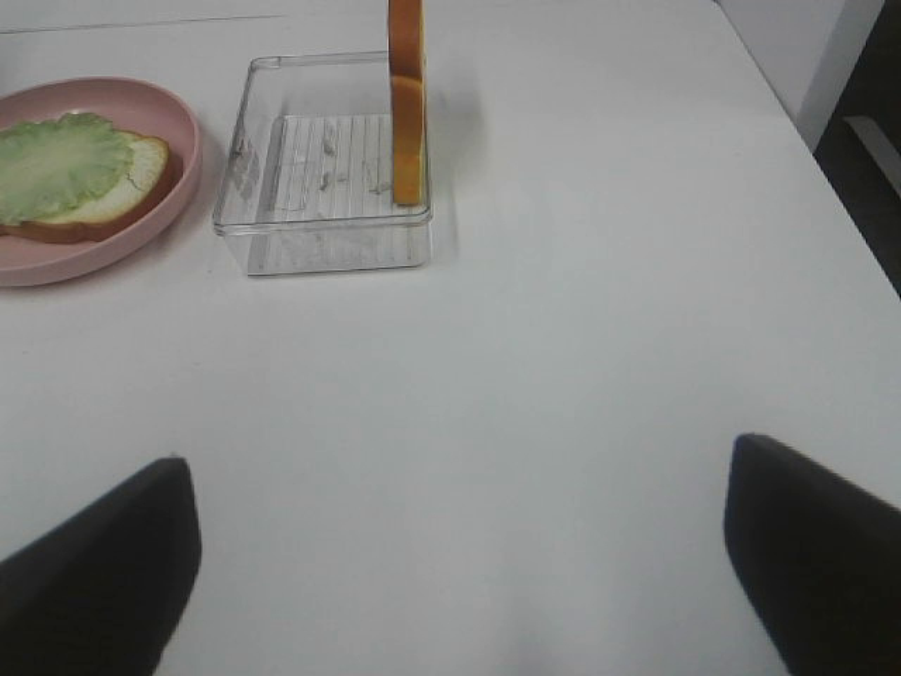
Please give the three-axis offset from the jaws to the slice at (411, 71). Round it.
left by 0.02 meters, up by 0.06 meters and forward by 0.34 meters
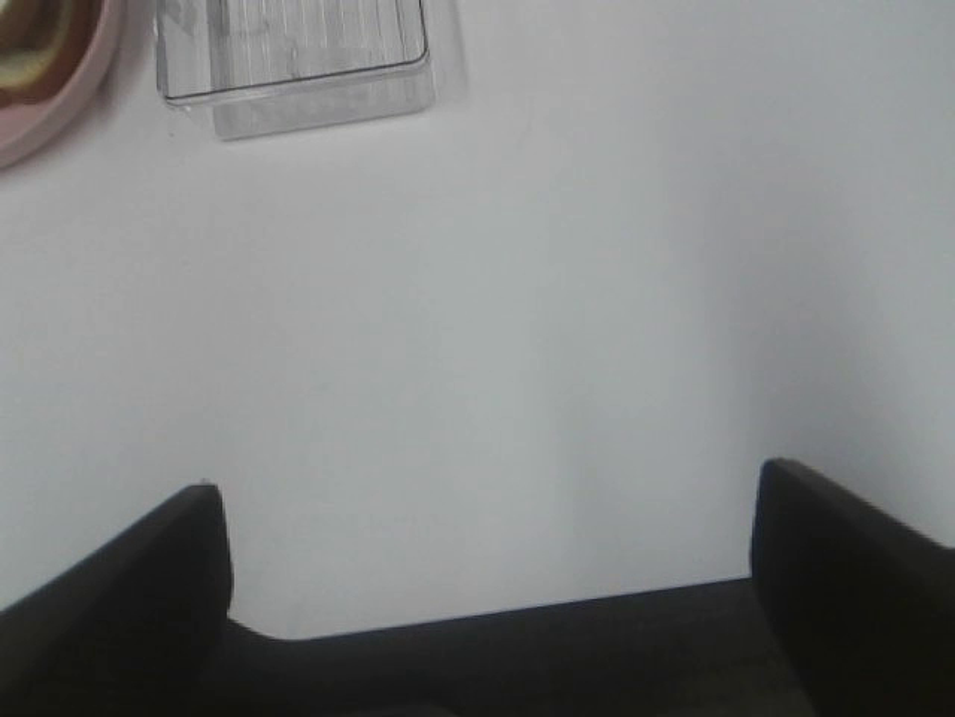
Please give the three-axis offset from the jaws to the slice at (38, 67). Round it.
left by 0.22 meters, up by 0.06 meters and forward by 0.32 meters
